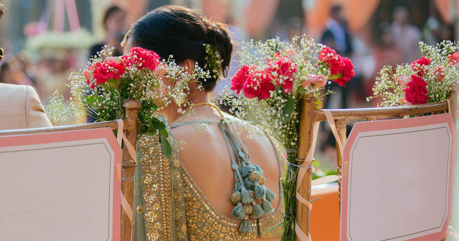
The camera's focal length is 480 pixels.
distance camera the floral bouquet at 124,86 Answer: Close to 90.5 centimeters.
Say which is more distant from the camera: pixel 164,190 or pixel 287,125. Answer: The farther one is pixel 164,190.
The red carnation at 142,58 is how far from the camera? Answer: Approximately 90.1 centimeters.
